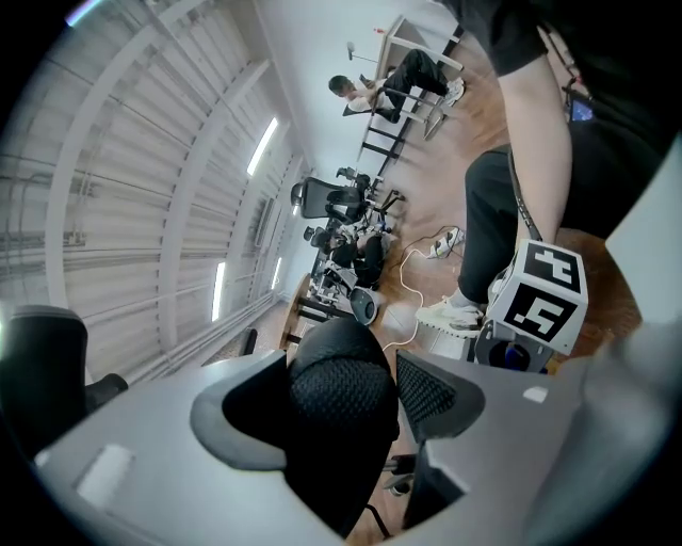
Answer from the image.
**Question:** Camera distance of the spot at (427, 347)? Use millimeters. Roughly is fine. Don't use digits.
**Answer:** Six hundred twenty-six millimetres.

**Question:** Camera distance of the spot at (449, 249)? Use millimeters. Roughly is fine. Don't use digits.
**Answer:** Six hundred eighty-three millimetres.

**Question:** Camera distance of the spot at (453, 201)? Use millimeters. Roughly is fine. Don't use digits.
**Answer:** Seven hundred fifty-eight millimetres.

